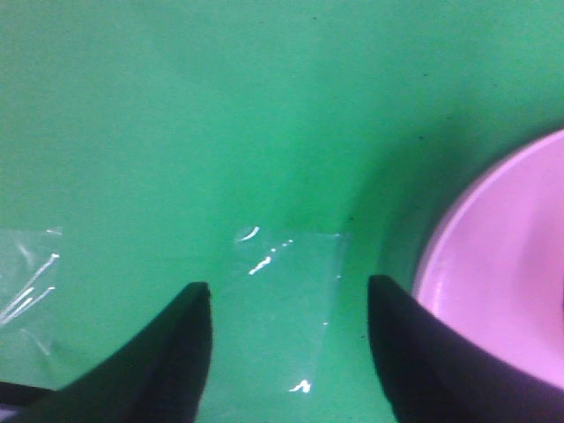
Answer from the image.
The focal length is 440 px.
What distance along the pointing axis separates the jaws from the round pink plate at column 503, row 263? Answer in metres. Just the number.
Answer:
0.089
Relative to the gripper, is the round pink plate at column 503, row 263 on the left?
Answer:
No.
